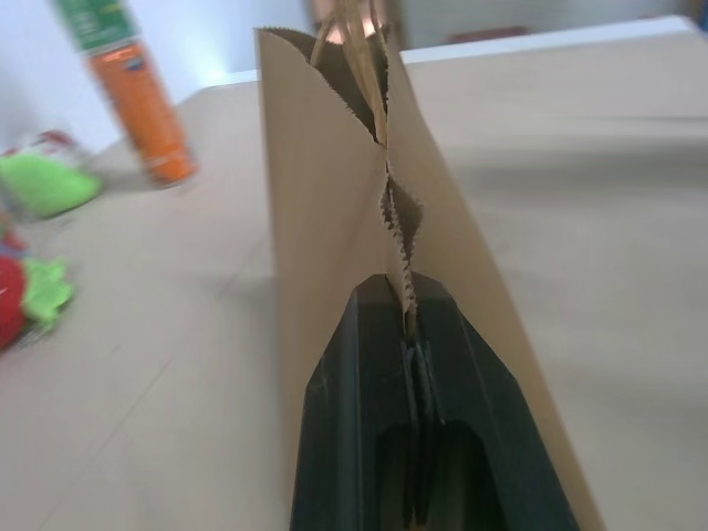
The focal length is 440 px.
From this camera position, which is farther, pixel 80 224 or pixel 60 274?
pixel 80 224

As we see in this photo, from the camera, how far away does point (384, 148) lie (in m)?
0.085

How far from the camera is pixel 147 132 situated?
1.435ft

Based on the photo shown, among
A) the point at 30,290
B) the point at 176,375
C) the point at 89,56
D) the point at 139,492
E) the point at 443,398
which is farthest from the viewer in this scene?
the point at 89,56

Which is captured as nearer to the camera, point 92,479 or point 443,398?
point 443,398

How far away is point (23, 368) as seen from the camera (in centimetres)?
28.7

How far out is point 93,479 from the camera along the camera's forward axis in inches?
8.19

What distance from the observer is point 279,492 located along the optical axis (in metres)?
0.184

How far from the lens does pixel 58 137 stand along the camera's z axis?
1.608ft

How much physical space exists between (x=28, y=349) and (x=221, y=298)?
0.458 ft

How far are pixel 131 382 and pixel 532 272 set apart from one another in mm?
239

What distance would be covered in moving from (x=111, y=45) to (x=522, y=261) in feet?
1.315

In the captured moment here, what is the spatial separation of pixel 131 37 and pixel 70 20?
4.8cm

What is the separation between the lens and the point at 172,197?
1.477 ft

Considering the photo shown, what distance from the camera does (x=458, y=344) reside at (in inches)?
2.66

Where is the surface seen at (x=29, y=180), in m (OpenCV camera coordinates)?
(-0.334, -0.088, 0.452)

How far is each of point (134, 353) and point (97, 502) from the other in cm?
9.5

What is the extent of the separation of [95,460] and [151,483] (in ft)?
0.128

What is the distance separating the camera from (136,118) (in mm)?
429

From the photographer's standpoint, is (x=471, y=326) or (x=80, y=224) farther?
(x=80, y=224)

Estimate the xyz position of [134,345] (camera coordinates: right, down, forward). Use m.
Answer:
(-0.139, 0.050, 0.279)

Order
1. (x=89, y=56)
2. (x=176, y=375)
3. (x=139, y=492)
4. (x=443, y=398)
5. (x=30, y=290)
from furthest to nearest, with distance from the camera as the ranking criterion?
(x=89, y=56), (x=30, y=290), (x=176, y=375), (x=139, y=492), (x=443, y=398)

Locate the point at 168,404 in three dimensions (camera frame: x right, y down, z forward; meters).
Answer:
(-0.099, 0.074, 0.235)
